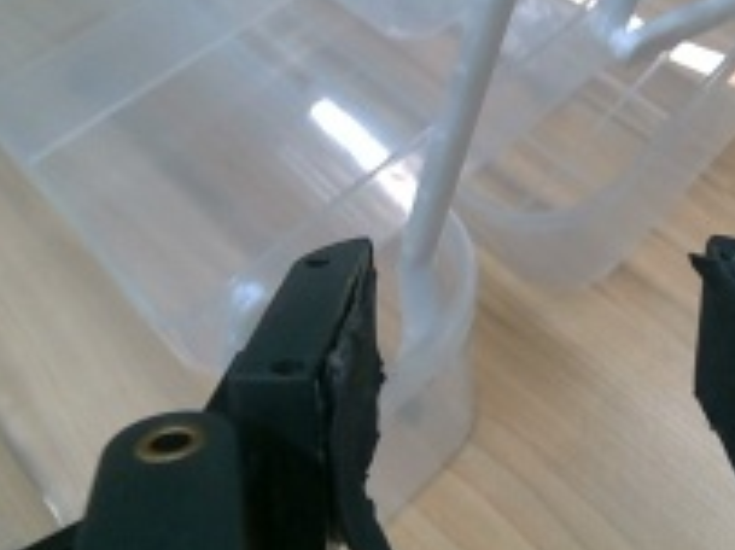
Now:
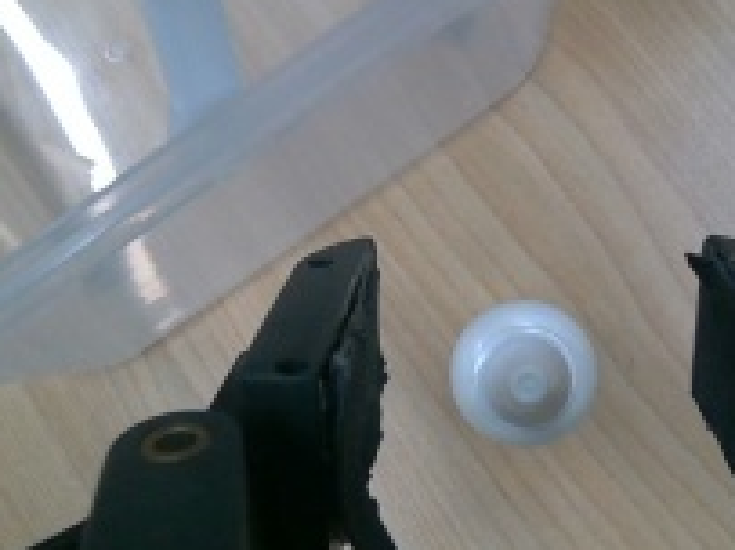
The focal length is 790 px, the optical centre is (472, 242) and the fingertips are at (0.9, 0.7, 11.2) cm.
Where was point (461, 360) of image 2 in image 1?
out of view
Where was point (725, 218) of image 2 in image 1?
[631, 519]
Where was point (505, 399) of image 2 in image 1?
out of view
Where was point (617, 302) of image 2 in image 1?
out of view
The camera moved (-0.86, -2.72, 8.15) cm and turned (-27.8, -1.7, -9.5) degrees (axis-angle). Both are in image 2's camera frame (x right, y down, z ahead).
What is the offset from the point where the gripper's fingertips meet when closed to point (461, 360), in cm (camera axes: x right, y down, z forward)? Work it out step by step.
Match in image 1: out of view, so can't triangulate
Estimated depth ≈ 16.0 cm
Right of the camera = (x - centre x) × depth / focal length = (461 - 472) × 16.0 / 790 = -0.2 cm
Down from the camera = (y - centre y) × depth / focal length = (360 - 242) × 16.0 / 790 = 2.4 cm
Offset = (right, down, depth) - fingertips = (-0.2, 2.4, 16.0) - (0.9, 0.7, 11.2) = (-1.1, 1.7, 4.8) cm
Between the fingers? no
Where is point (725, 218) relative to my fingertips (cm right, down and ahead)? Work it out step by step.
Match in image 1: (631, 519)
Lens distortion: small
With the camera's turn undone = (631, 519) rotated by (27.8, 1.7, 9.5) degrees = (632, 150)
Disparity in x = 632 - 725 = -93 px
Pixels from centre = 632 - 472 = 160 px
Depth = (focal length × move right - pixels from centre × move ahead) / disparity = (790 × (-0.86) - 160 × 8.15) / (-93) = (-679.4 - 1304) / (-93) = -1983.4 / (-93) = 21.3 cm
Right of the camera = (x - centre x) × depth / focal length = (725 - 472) × 21.3 / 790 = 6.8 cm
Down from the camera = (y - centre y) × depth / focal length = (218 - 242) × 21.3 / 790 = -0.6 cm
Offset = (right, down, depth) - fingertips = (6.8, -0.6, 21.3) - (0.9, 0.7, 11.2) = (5.9, -1.3, 10.1) cm
Between the fingers? no
